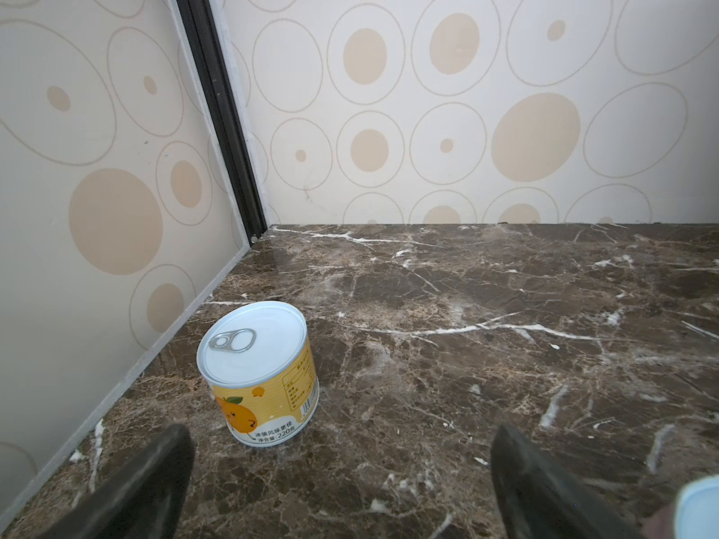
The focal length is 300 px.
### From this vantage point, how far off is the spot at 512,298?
12.3 inches

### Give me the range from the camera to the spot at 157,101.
13.8 inches

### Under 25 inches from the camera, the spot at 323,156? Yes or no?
Yes

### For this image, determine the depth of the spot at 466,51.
15.1 inches

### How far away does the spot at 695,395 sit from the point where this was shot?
8.7 inches

